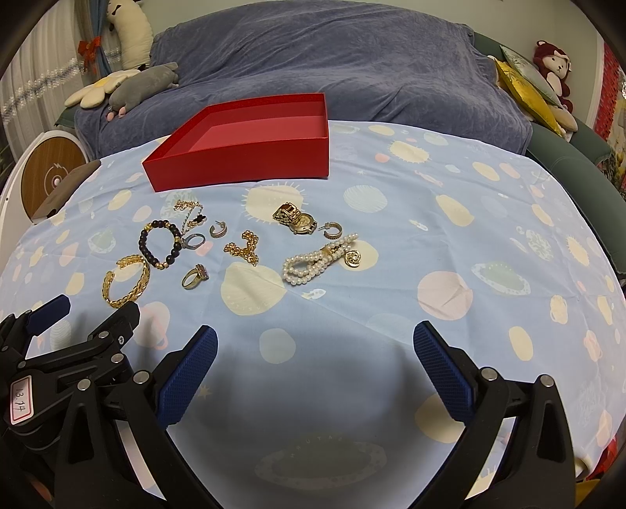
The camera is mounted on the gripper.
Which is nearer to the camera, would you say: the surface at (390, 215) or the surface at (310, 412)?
the surface at (310, 412)
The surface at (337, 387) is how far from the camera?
12.9 cm
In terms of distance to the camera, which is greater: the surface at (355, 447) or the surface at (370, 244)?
the surface at (370, 244)
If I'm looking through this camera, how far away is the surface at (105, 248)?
20.8 cm
